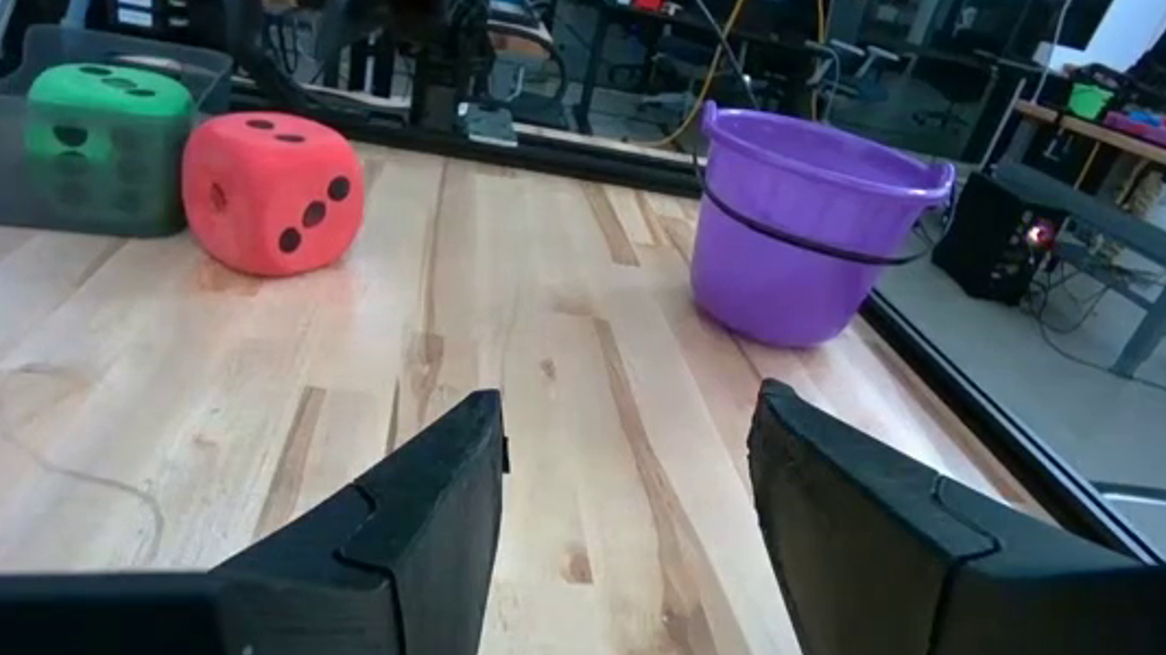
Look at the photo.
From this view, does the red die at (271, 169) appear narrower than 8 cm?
no
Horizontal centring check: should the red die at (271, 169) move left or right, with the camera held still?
right
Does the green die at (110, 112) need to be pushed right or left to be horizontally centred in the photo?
right
